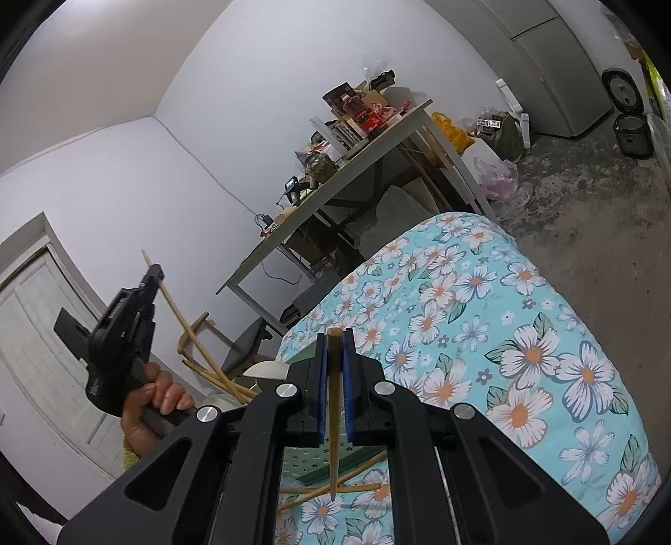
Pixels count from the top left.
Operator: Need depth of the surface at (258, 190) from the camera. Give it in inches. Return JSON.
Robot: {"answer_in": 90.6}
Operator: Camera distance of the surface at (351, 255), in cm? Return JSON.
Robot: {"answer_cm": 140.6}
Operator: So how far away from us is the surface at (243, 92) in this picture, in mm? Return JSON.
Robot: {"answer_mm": 1761}
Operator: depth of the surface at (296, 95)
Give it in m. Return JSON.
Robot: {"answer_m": 1.729}
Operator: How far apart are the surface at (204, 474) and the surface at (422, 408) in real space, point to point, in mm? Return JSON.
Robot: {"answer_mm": 67}
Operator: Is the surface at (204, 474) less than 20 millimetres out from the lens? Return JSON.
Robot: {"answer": false}
